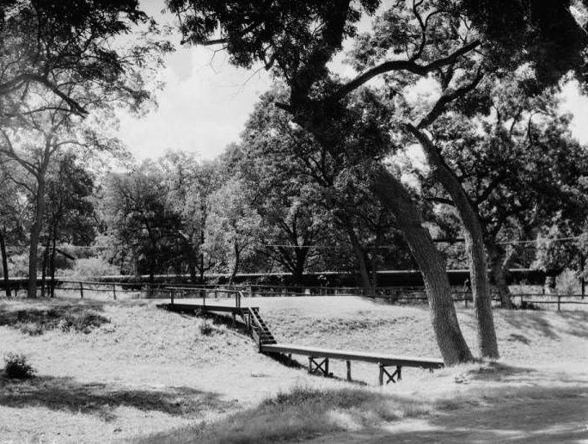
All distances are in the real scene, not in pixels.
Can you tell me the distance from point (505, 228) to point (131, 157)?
25.7 m

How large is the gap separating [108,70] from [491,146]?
878 inches

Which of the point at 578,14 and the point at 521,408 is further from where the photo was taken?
the point at 578,14

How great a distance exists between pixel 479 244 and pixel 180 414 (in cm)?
1017

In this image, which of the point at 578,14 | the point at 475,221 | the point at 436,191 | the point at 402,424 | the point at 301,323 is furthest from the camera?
the point at 436,191

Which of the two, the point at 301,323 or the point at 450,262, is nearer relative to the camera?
the point at 301,323

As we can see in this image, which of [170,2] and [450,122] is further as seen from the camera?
[450,122]

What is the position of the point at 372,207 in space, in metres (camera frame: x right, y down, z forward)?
(5.40, -0.97, 39.09)

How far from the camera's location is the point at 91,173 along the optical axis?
42.9m

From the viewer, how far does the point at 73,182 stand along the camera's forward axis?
42969 millimetres

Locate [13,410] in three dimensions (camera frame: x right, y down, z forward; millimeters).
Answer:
(-6941, 4645, 14078)

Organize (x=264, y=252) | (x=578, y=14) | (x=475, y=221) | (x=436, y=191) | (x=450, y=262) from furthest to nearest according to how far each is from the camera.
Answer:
1. (x=450, y=262)
2. (x=264, y=252)
3. (x=436, y=191)
4. (x=475, y=221)
5. (x=578, y=14)

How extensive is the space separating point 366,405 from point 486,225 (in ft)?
89.3

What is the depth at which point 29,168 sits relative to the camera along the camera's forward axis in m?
35.5

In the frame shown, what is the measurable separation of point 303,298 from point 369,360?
12.6 meters

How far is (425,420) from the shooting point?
907cm

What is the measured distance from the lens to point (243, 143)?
1861 inches

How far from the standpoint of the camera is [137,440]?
30.9 ft

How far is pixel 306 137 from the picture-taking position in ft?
123

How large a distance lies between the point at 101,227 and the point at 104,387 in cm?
4960

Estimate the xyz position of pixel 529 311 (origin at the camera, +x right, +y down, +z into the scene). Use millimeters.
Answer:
(14107, 5371, 34031)

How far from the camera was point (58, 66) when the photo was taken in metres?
17.6

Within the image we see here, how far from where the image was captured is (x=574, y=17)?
42.4 ft
